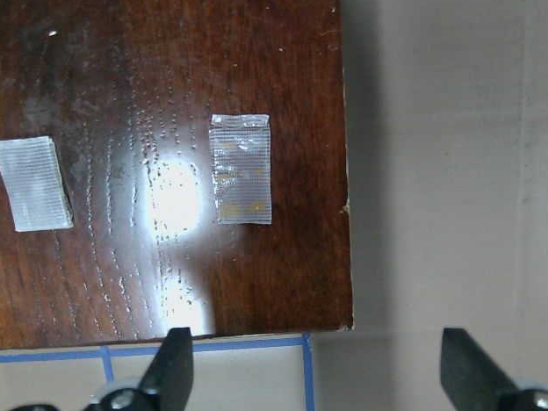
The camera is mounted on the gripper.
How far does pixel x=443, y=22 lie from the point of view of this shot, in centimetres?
approximately 39.5 cm

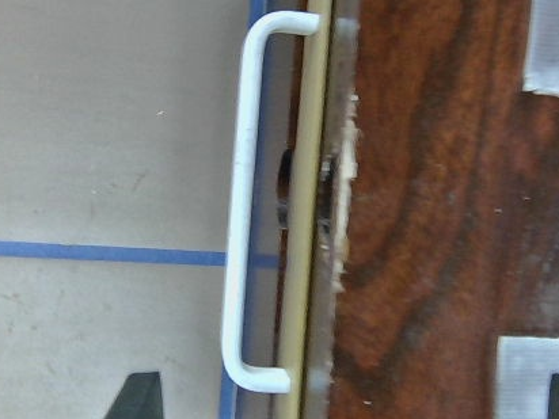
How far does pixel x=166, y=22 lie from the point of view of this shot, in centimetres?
approximately 40.1 cm

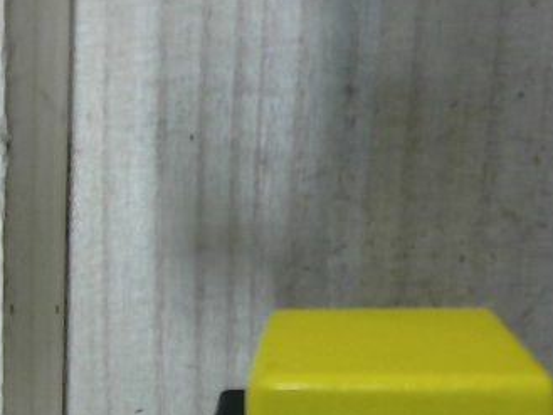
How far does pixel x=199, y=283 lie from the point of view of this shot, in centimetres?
approximately 20.2 cm

